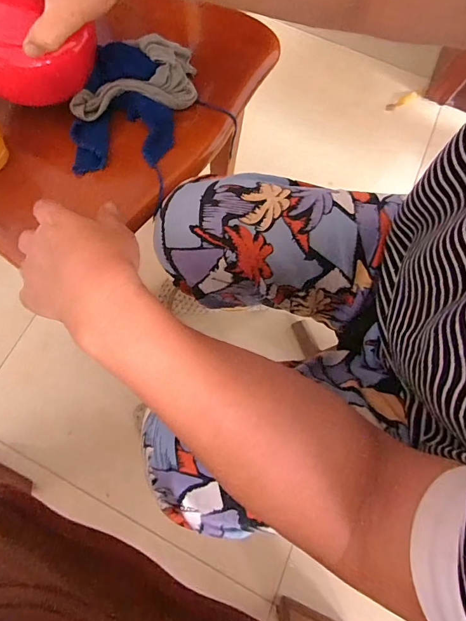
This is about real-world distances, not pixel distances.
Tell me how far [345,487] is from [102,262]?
7.65 inches

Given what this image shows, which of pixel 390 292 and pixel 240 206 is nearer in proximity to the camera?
pixel 240 206

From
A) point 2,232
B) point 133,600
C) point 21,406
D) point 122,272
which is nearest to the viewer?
point 122,272

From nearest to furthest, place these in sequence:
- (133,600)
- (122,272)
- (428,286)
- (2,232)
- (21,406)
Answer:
(122,272)
(428,286)
(2,232)
(133,600)
(21,406)

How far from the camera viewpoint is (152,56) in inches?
14.54

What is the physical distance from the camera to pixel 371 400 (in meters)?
0.372

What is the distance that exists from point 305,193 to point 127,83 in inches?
8.54

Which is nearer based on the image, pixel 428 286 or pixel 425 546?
pixel 425 546

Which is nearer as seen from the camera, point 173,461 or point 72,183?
point 173,461

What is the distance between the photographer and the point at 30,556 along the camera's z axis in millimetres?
476

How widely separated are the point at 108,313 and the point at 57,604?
0.366 meters

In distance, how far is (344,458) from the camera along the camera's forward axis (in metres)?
0.257

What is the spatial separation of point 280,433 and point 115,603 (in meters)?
0.361

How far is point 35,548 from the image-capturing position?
490 millimetres

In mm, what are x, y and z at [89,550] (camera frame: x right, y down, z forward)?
(-177, 283, 520)

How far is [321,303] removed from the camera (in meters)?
0.447

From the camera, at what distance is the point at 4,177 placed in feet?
1.240

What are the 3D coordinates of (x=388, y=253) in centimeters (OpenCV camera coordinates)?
(15.7, -6.2, 39.9)

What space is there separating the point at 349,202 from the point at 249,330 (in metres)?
0.420

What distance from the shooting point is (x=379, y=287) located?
1.349ft

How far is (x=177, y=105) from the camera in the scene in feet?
1.305

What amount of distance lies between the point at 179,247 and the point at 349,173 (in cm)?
71.9

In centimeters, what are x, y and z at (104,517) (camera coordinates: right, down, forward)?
(-21.5, 33.1, 69.8)
